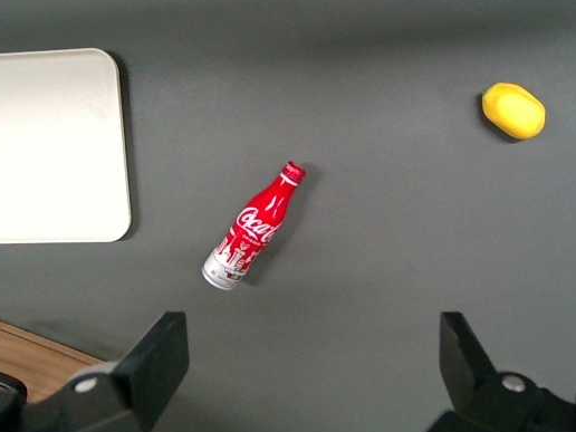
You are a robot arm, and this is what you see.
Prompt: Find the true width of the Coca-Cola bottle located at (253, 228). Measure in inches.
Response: 2.0

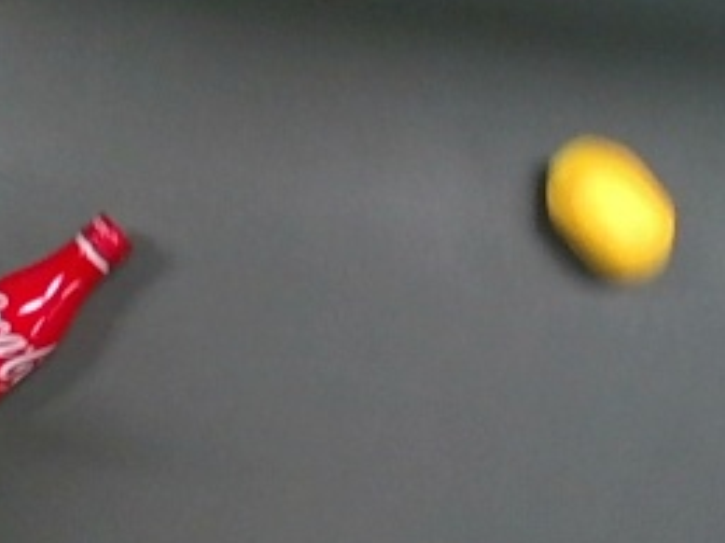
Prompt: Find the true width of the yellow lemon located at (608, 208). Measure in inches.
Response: 3.4

